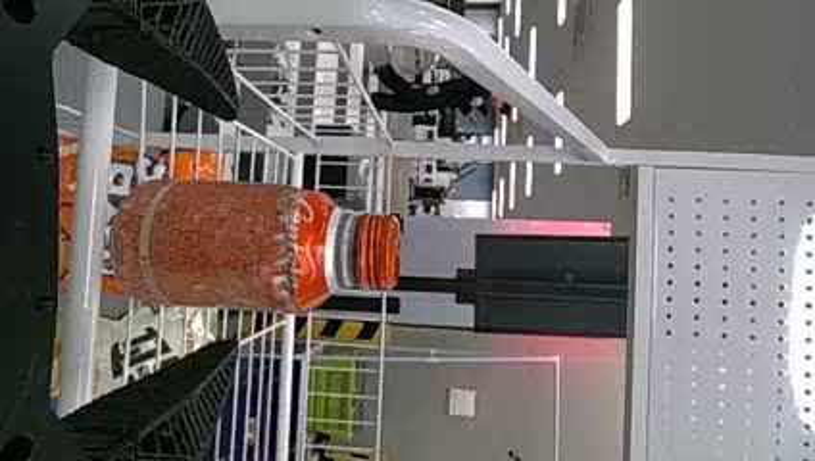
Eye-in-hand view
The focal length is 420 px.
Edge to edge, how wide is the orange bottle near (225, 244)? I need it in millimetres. 57
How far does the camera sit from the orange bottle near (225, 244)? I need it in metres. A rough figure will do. 0.18
